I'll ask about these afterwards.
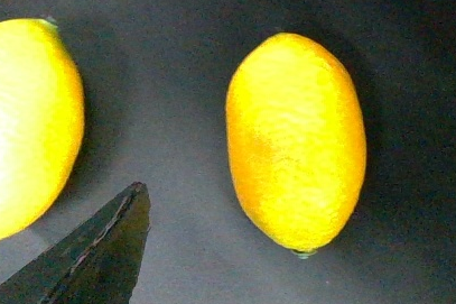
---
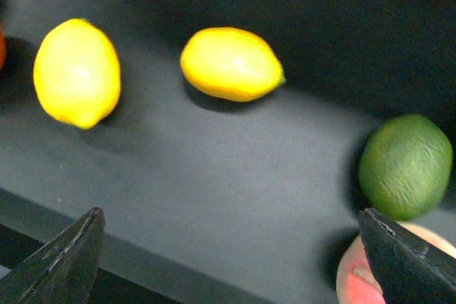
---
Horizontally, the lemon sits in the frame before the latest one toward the right.
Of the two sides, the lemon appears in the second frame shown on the left.
